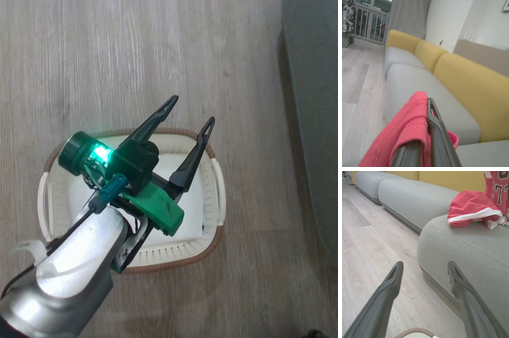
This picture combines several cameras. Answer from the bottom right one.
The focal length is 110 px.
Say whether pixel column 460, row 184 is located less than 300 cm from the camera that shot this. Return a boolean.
True
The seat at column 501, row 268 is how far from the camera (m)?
0.317 m.
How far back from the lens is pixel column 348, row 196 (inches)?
74.6 in.
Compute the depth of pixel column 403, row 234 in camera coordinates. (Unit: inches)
42.5 in.
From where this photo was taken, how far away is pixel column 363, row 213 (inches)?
55.2 in.
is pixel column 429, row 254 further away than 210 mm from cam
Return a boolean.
True
